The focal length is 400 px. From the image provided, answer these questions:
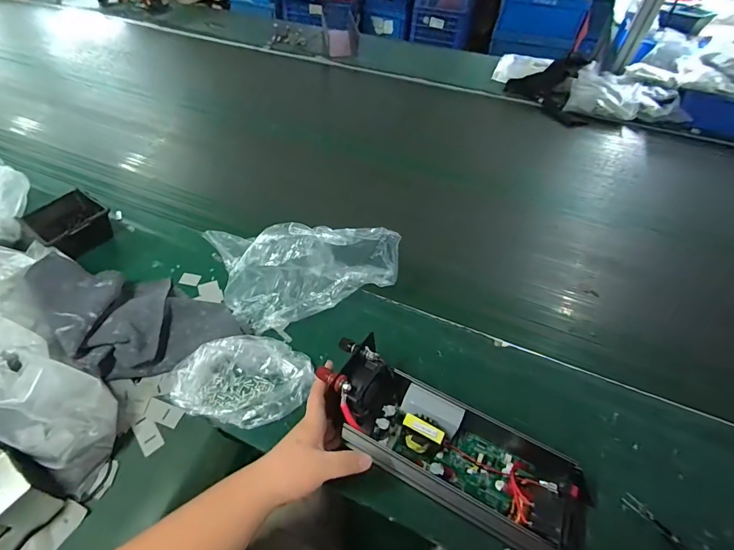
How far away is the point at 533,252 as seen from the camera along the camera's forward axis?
1264 millimetres

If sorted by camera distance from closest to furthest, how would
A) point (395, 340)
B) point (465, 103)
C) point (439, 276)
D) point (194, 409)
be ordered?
point (194, 409), point (395, 340), point (465, 103), point (439, 276)

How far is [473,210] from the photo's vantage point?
4.668 feet

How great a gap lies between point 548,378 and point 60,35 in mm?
2481

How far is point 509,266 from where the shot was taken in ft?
4.369

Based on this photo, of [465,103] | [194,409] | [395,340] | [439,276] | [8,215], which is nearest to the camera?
[194,409]

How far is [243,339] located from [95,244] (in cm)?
38.6

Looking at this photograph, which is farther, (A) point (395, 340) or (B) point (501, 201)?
(B) point (501, 201)

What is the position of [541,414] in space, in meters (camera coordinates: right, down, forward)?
(0.244, 0.197, 0.596)

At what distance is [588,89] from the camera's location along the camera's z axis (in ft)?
3.982

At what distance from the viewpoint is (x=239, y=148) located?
5.330 feet

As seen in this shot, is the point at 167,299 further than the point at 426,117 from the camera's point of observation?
No

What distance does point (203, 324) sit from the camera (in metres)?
0.595

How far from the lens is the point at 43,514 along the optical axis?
0.423 metres

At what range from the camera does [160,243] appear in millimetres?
716

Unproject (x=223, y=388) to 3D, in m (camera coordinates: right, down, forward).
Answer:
(-0.199, 0.156, 0.545)

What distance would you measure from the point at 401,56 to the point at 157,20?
105.0 cm

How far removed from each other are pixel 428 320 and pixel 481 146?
0.917 metres

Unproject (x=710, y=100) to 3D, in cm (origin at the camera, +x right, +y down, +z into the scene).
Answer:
(88.2, -45.1, 112.0)

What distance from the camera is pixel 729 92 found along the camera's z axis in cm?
109.8

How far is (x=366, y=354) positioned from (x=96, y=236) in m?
0.575

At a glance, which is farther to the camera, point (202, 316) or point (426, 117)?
point (426, 117)

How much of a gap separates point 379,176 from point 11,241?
1.146 m
